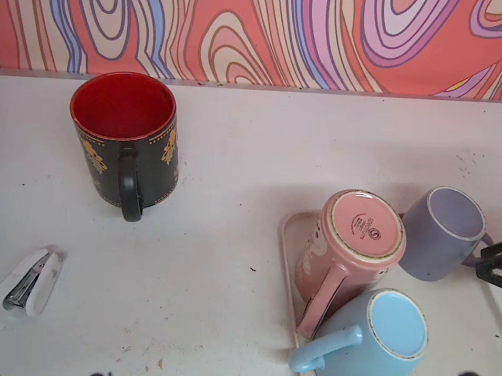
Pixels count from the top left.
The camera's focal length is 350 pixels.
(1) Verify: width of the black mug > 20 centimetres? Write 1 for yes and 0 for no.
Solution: 0
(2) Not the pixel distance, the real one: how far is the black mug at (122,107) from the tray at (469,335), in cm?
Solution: 49.1 centimetres
